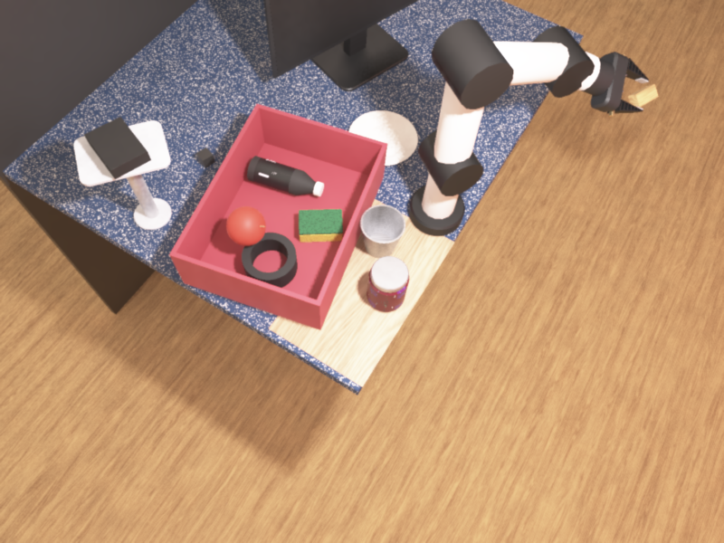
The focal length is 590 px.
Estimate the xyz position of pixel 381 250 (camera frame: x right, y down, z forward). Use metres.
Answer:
(0.040, -0.044, 1.201)

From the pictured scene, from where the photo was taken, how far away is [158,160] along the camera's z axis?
107.6 centimetres

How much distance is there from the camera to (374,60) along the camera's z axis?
59.17 inches

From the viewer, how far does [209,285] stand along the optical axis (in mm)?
1163

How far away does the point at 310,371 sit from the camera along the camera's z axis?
195.1 centimetres

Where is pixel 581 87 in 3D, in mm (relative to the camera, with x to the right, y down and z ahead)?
(437, -367, 1169)

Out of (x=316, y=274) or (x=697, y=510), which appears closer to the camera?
(x=316, y=274)

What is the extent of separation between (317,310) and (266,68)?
2.392ft

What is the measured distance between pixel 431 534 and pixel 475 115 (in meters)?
1.289

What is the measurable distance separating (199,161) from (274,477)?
39.19 inches

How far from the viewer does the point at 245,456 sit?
71.57 inches

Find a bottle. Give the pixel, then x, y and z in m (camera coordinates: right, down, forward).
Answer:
[282,177], at (-0.171, -0.202, 1.266)

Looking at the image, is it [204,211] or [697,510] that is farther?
[697,510]

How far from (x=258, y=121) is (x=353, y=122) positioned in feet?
0.767

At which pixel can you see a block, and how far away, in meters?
(643,96), 1.233 meters

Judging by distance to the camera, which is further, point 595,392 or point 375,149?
point 595,392

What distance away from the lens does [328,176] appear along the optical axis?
1337 millimetres

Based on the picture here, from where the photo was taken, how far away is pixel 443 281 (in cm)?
212.8

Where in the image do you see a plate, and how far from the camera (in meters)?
[388,132], 1.404 meters

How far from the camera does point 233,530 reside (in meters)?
1.721
